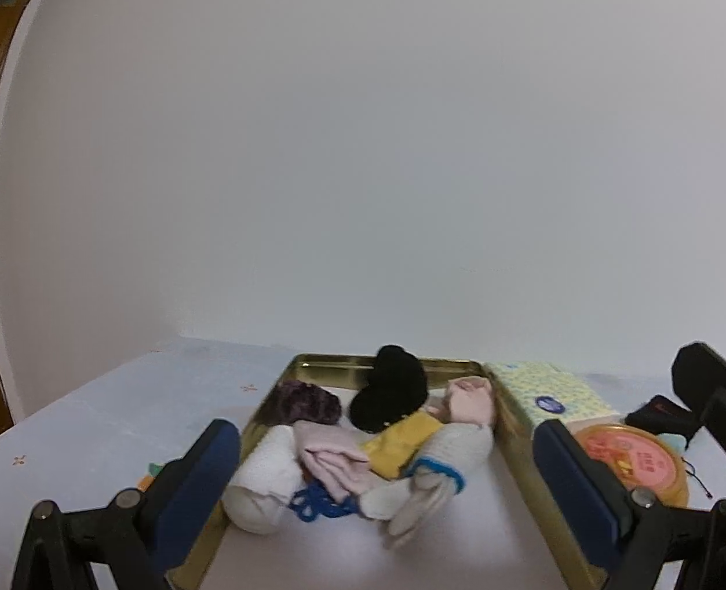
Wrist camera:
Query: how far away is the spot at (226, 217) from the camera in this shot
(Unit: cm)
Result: 47.6cm
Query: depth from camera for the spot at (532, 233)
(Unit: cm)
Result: 40.3cm
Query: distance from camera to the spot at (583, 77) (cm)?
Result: 33.7cm
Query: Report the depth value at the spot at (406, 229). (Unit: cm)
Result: 43.4cm
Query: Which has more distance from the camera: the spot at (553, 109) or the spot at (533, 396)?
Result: The spot at (553, 109)
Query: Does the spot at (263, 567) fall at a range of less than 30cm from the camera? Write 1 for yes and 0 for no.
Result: 1
